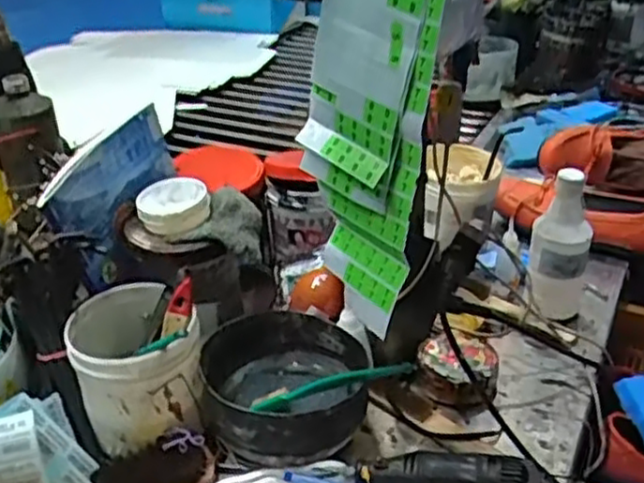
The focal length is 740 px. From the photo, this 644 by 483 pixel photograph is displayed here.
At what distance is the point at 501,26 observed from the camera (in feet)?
4.764

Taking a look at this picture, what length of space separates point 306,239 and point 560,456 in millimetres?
399

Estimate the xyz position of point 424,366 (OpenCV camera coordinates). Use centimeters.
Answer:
(10.7, 13.1, 76.7)

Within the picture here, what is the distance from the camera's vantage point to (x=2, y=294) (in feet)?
2.291

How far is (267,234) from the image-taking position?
3.161ft

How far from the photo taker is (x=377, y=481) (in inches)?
25.72

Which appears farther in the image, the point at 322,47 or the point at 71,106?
the point at 71,106

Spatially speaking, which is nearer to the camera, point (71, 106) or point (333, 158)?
point (333, 158)

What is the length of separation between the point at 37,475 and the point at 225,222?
0.275 m

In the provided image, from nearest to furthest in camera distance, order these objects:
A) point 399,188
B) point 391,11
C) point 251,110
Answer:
point 391,11 < point 399,188 < point 251,110

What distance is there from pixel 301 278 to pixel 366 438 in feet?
0.654

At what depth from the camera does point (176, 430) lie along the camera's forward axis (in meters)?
0.686

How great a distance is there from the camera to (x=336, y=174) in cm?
58.1

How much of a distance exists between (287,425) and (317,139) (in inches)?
9.84

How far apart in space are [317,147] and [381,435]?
0.315 meters

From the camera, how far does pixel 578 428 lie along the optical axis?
2.400 feet

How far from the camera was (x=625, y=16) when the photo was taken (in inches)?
74.43

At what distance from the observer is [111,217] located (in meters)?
0.746

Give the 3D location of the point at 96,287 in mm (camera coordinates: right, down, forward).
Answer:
(-220, 45, 737)

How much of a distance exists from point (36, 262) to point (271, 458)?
0.922 ft

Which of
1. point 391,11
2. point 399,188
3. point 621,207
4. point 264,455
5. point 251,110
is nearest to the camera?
point 391,11

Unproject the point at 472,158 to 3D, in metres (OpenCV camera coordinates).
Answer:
(0.208, -0.114, 1.002)

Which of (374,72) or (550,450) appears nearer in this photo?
(374,72)
